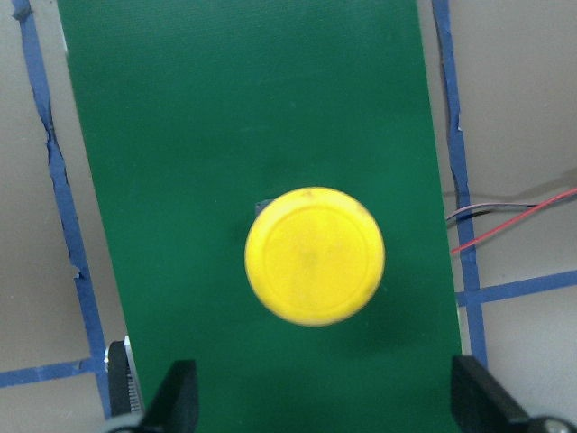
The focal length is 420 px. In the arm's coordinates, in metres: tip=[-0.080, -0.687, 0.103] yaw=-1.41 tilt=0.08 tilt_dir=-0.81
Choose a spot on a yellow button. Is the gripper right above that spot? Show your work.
Yellow button: at (314, 254)
Going straight down, the gripper lands at: (311, 337)
Error right in the image: about -0.003 m
Error up in the image: about 0.045 m
Image right, in the arm's axes = (cos(yaw), sin(yaw)) = (cos(-1.41), sin(-1.41)) = (0.160, -0.987)
Image up, in the arm's axes = (-sin(yaw), cos(yaw)) = (0.987, 0.160)
Move = error right * image right + error up * image up = -0.003 * (0.160, -0.987) + 0.045 * (0.987, 0.160) = (0.044, 0.010) m
New position = tip + move = (-0.080, -0.687) + (0.044, 0.010) = (-0.036, -0.677) m
Length of the move = sqrt(0.044^2 + 0.010^2) = 0.045 m
Lined up (within 0.02 m)? 0.045 >= 0.02, so no
